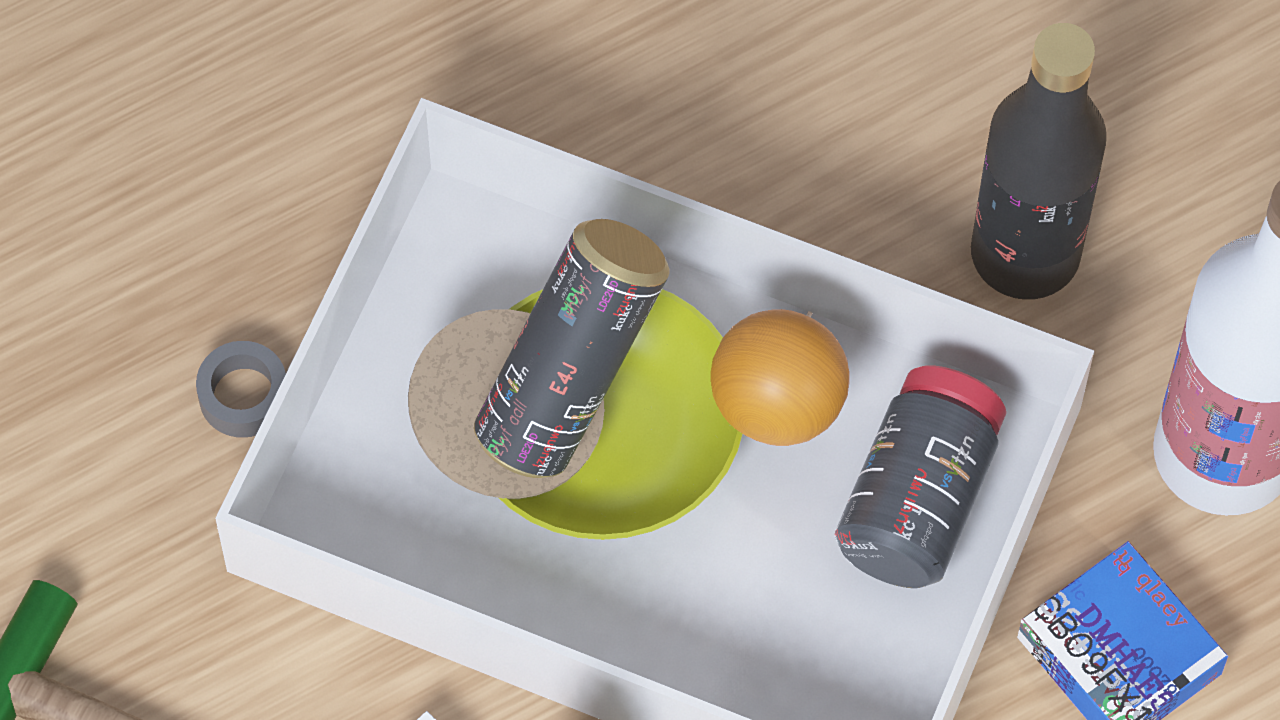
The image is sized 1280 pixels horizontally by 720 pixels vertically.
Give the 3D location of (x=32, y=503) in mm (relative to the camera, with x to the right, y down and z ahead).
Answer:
(-320, 76, 2390)

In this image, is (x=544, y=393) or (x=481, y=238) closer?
(x=544, y=393)

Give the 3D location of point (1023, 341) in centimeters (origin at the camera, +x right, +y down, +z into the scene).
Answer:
(19.9, -1.0, 235.9)

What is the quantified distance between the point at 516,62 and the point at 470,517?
27.2cm

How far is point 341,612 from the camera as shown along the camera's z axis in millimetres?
2359

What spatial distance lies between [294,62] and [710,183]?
0.240m

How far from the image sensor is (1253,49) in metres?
2.502

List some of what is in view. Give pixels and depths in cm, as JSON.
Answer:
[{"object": "box", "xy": [1122, 642], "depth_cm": 233.0}]

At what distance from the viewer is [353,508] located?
7.830 ft

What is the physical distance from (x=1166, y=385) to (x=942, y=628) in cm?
18.6

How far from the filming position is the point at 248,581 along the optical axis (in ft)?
7.785

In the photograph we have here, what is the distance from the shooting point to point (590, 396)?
7.554 ft

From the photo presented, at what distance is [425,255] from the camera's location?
2.446 meters

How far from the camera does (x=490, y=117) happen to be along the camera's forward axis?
2483 mm

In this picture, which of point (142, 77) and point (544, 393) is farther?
point (142, 77)

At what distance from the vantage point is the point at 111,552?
237.9 centimetres

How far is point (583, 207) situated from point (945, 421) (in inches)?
9.34
